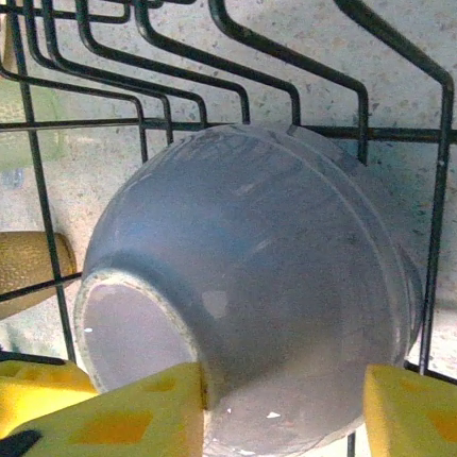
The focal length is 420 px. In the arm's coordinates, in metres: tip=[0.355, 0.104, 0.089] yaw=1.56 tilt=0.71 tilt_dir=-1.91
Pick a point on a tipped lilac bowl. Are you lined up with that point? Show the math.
Tipped lilac bowl: pixel (260, 271)
Going straight down, the gripper lands at: (311, 369)
Gap right in the image: about -0.011 m
Gap up in the image: about 0.024 m
Image right, in the arm's axes = (cos(yaw), sin(yaw)) = (cos(1.56), sin(1.56)) = (0.011, 1.000)
Image up, in the arm's axes = (-sin(yaw), cos(yaw)) = (-1.000, 0.011)
Move = gap right * image right + gap up * image up = -0.011 * (0.011, 1.000) + 0.024 * (-1.000, 0.011) = (-0.024, -0.011) m
New position = tip + move = (0.355, 0.104) + (-0.024, -0.011) = (0.331, 0.093) m
Distance to move = sqrt((-0.024)^2 + (-0.011)^2) = 0.026 m
Lined up (within 0.02 m)? 0.026 >= 0.02, so no
